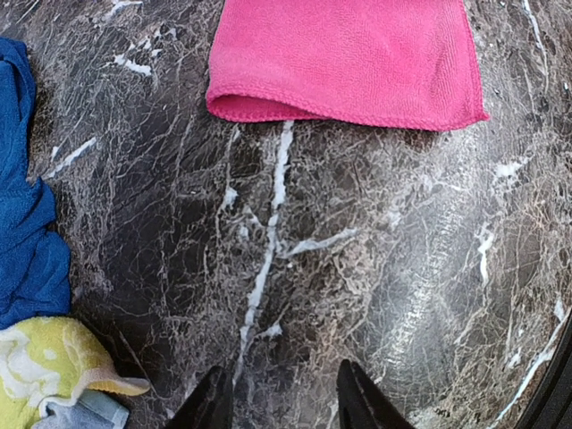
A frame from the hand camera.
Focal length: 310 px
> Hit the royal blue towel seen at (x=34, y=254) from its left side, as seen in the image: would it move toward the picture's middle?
yes
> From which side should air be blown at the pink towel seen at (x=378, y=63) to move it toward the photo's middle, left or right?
right
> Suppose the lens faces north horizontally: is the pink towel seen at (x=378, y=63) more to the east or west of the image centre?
east
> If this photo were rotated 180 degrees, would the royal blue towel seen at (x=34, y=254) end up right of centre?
yes
